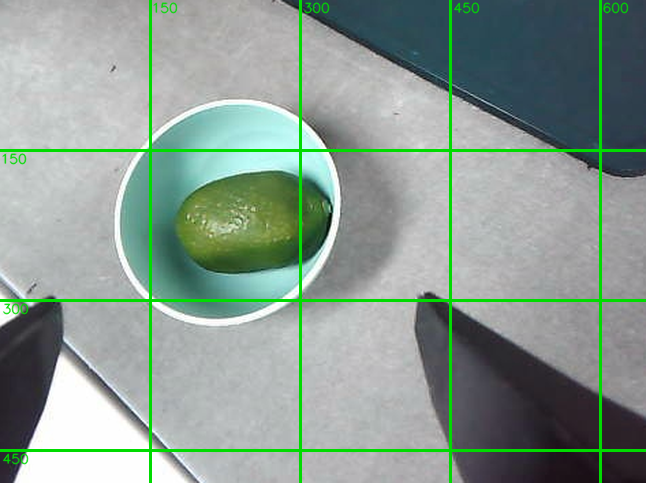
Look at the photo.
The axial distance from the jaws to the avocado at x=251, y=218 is 17.6 cm.
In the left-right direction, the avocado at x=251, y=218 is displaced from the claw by 0.6 cm to the right.
